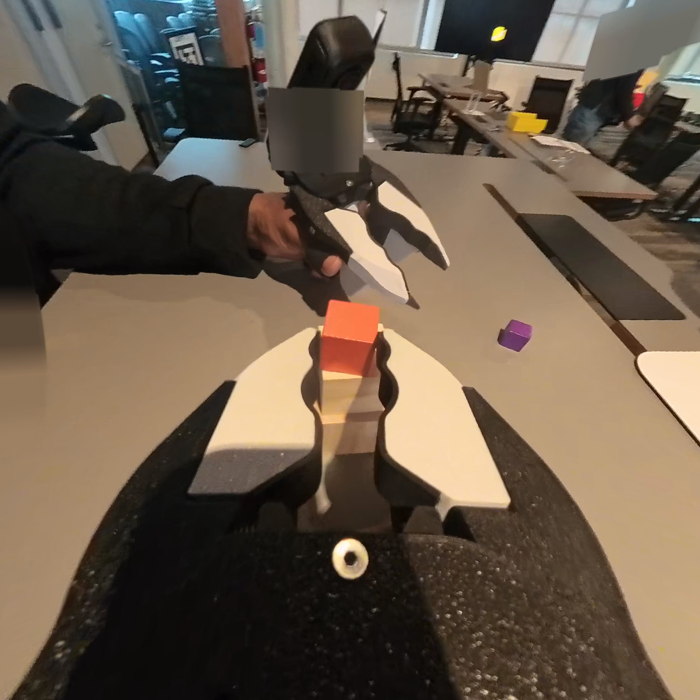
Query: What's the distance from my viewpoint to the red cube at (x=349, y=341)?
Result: 13.3 cm
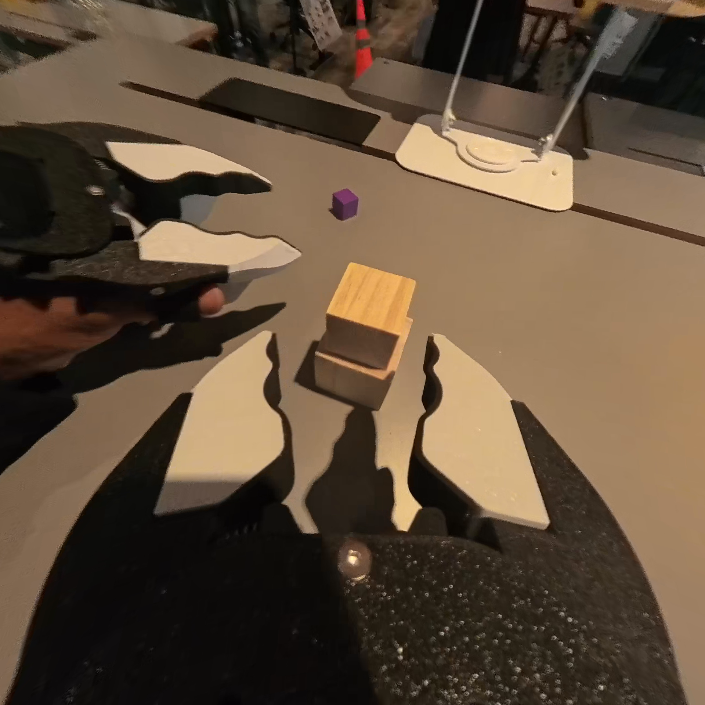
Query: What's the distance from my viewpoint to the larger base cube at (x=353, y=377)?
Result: 18.5 cm
